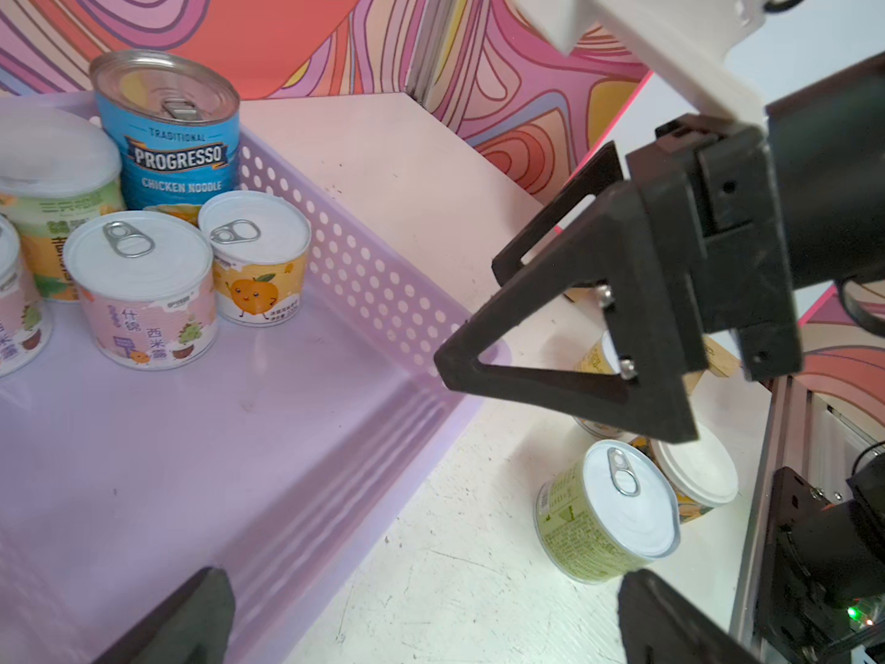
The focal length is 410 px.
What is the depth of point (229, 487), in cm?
24.3
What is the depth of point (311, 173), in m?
0.467
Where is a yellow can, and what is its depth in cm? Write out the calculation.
Location: (606, 507)
Edges: (554, 562), (661, 474)
Size in the image = sqrt((661 - 554)**2 + (562 - 474)**2) = 139 px
Actual size ~ 9.3 cm
Distance from the camera = focal length * actual size / size in the image = 410 * 9.3 / 139 = 27.4 cm
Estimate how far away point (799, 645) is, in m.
0.304
